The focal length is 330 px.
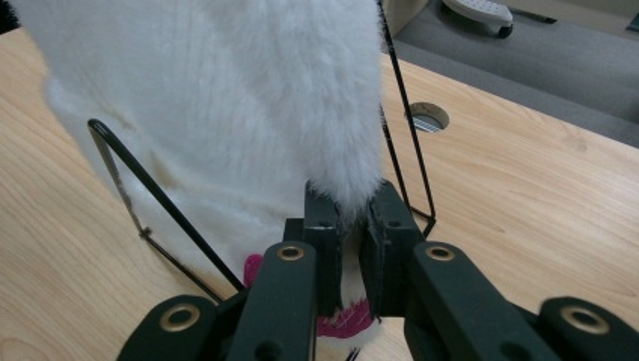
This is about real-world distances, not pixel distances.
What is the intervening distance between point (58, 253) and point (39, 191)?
0.244 feet

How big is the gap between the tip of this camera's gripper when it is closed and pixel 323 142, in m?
0.032

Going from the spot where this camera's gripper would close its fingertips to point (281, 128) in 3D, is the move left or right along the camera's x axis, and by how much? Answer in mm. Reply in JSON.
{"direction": "left", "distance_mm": 19}

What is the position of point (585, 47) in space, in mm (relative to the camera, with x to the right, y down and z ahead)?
(1244, -621, 1517)

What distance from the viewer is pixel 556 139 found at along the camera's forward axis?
0.346 metres

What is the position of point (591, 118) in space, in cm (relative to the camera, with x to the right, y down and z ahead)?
(103.1, -23.5, 122.9)

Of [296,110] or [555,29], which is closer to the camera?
[296,110]

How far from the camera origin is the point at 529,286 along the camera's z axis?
24.9 centimetres

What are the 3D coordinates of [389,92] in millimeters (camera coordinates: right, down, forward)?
(84, -104, 387)

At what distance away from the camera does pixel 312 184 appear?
9.5 cm

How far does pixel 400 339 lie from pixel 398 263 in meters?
0.176

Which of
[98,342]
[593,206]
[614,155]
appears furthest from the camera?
[614,155]

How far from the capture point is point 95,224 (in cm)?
27.5

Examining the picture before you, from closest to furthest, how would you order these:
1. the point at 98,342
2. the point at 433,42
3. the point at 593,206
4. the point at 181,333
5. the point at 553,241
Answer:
the point at 181,333
the point at 98,342
the point at 553,241
the point at 593,206
the point at 433,42

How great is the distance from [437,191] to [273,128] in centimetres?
24.2

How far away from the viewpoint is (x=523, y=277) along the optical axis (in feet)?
0.831

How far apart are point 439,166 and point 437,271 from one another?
27.6cm

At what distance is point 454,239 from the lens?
27.1cm

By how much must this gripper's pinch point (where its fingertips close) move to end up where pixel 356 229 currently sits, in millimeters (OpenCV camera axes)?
(2, 8, -19)

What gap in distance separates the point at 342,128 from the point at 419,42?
5.443ft

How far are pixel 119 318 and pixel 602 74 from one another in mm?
1872

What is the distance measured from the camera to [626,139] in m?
1.165

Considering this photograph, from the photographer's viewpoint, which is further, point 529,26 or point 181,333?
point 529,26

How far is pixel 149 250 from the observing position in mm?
262

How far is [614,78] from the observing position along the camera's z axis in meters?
1.372

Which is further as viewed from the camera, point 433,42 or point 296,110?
point 433,42

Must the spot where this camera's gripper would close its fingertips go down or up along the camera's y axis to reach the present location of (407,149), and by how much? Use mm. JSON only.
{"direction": "up", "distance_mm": 37}
